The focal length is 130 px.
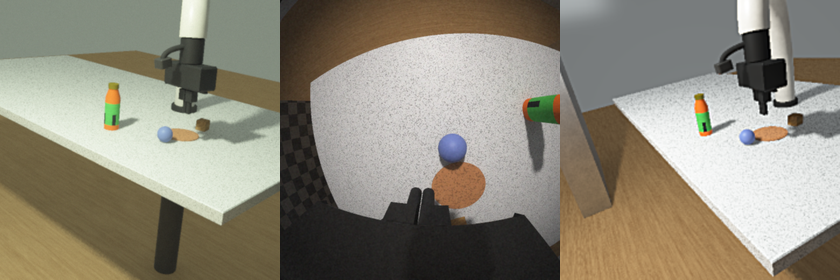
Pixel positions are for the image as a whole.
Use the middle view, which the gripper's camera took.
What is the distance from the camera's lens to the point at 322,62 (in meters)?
0.897

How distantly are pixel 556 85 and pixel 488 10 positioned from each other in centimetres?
113.3

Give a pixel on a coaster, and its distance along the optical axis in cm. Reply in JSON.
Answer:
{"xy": [458, 185], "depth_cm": 21.1}

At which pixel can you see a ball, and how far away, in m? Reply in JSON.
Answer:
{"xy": [452, 148], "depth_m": 0.162}

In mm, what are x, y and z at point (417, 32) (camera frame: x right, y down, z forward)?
(-46, -815, 736)

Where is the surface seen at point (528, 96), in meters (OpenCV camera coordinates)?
(0.195, -0.081, 0.165)

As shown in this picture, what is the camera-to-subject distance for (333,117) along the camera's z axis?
230mm

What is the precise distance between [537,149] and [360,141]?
1.152 ft

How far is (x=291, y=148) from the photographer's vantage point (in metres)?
0.289

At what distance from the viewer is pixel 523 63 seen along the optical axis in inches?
6.04

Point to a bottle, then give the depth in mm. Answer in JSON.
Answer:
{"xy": [559, 110], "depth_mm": 85}

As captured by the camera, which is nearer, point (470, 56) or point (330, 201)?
point (470, 56)

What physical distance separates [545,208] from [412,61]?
482 mm

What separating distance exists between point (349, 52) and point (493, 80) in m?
1.218

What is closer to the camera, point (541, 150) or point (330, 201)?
point (541, 150)

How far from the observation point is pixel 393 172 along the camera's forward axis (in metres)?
0.229

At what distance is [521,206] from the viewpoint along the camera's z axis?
20.4 centimetres

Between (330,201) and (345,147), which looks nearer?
(345,147)

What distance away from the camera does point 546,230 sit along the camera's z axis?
0.671 ft

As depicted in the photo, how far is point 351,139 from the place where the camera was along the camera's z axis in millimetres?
231
